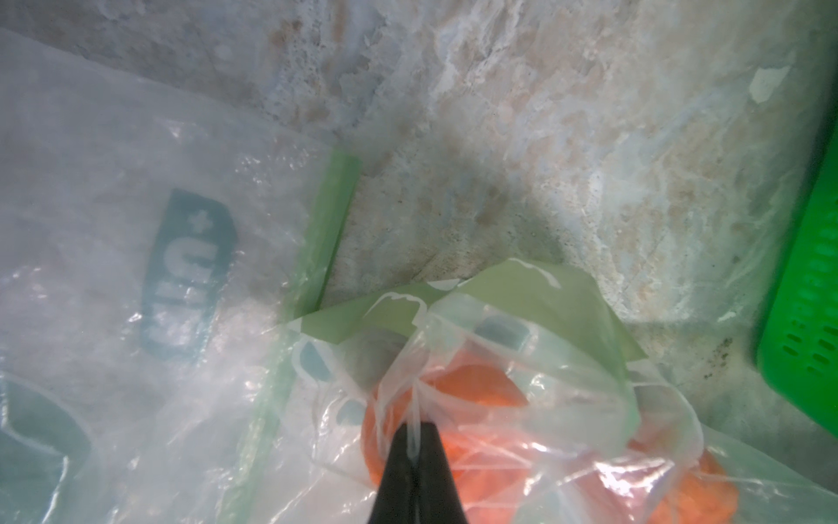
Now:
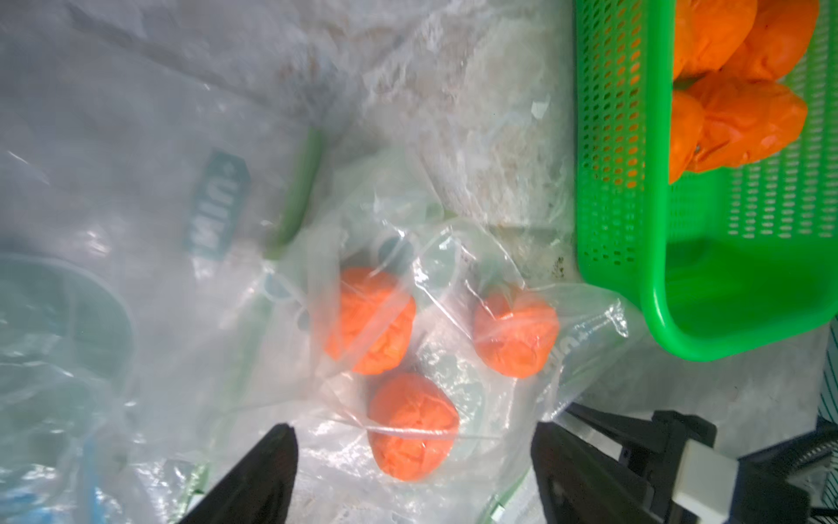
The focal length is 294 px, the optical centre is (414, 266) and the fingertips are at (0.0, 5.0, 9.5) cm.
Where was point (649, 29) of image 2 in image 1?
out of view
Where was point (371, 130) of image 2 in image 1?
[443, 140]
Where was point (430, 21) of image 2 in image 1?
out of view
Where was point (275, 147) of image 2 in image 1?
[274, 182]
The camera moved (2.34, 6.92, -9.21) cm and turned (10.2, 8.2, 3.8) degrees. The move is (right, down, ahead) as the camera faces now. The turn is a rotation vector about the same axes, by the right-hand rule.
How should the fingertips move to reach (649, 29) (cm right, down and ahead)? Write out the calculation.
Match in image 1: out of view, so can't triangulate
Estimated depth ~ 17.5 cm
Right of the camera ~ 14.1 cm
Down from the camera ~ -13.3 cm
Offset = (right, down, depth) - fingertips = (14.1, -13.3, 17.5) - (0.0, 5.0, 9.5) = (14.1, -18.3, 8.0) cm
Is that point where the fingertips would close? no
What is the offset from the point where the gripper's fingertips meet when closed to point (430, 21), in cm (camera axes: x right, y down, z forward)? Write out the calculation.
Match in image 1: out of view, so can't triangulate
Estimated depth ~ 22.4 cm
Right of the camera ~ 1.2 cm
Down from the camera ~ -17.6 cm
Offset = (right, down, depth) - fingertips = (1.2, -17.6, 22.4) - (0.0, 5.0, 9.5) = (1.2, -22.6, 12.9) cm
Is that point where the fingertips would close? no
